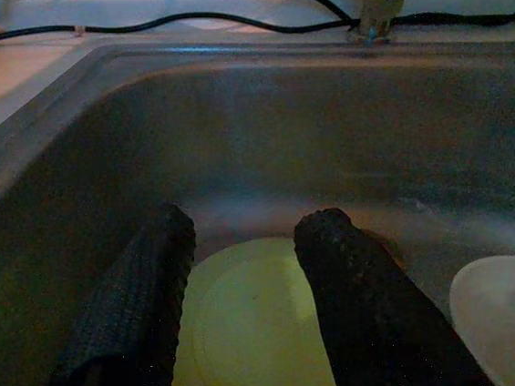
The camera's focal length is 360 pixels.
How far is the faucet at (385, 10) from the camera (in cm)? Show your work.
Physical size ≈ 3.1 cm
Edge pixels: (362, 12), (400, 10)
Apparent size = sqrt((400 - 362)^2 + (12 - 10)^2) = 38 px
Distance from the camera = focal length * physical size / apparent size = 360 * 3.1 / 38 = 29.4 cm
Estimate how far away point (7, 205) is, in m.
0.18
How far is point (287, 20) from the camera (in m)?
0.37
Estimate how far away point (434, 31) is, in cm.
35.3
